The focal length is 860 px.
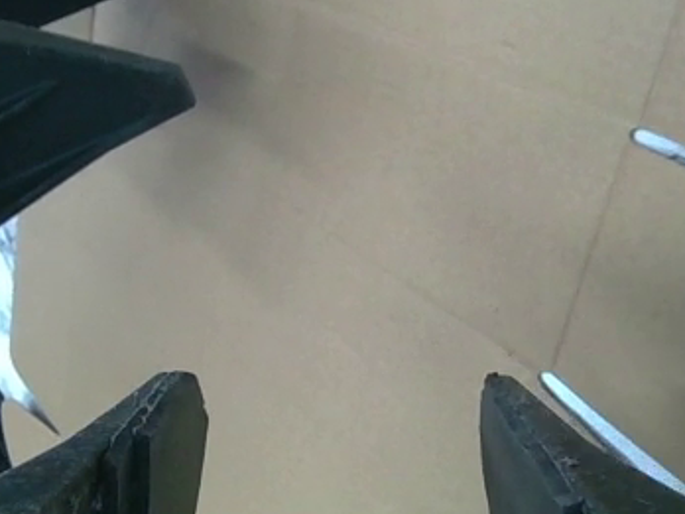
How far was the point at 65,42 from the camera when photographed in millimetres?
222

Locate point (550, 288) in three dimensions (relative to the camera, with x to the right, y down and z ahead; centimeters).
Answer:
(4.7, 0.7, 19.1)

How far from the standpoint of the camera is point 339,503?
0.258m

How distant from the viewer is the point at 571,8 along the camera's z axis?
18.1 cm

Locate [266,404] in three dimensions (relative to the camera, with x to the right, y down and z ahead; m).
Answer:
(-0.025, 0.049, 0.284)

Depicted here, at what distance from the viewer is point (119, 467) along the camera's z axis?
0.101 metres

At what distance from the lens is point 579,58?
180 mm

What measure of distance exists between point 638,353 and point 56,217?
12.29 inches

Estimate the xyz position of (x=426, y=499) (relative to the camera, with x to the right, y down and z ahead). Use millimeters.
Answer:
(23, 66, 229)

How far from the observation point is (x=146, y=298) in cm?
34.6

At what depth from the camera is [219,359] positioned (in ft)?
1.004

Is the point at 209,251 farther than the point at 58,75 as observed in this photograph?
Yes

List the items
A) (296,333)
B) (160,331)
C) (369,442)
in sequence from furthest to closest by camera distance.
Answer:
(160,331)
(296,333)
(369,442)

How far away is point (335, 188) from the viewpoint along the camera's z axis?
0.248 meters

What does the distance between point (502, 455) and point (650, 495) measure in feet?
0.114

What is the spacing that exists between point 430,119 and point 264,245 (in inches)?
3.29

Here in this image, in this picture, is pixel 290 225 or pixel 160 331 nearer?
pixel 290 225

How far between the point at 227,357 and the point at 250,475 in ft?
0.138

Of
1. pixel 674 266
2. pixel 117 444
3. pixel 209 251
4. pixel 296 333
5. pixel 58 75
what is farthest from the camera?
pixel 209 251

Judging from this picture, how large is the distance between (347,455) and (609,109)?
0.429ft

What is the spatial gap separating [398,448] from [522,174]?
87mm

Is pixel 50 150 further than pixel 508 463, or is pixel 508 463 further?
pixel 50 150

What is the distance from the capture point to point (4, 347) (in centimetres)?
49.5
